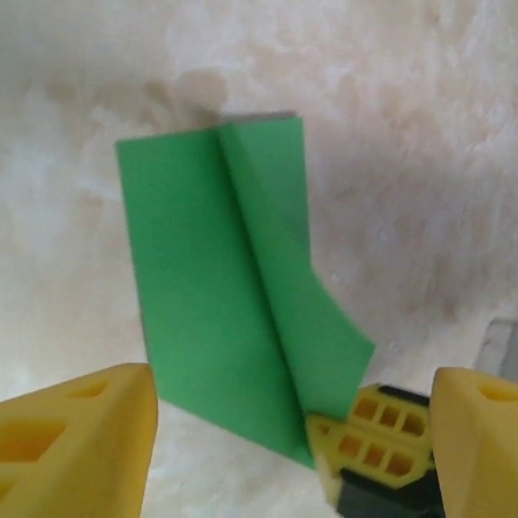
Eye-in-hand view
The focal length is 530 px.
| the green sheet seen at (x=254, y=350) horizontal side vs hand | Left |
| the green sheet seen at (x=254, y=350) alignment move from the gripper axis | 0.7 inches to the left and 3.8 inches down |
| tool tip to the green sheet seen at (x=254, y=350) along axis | 4.7 inches |
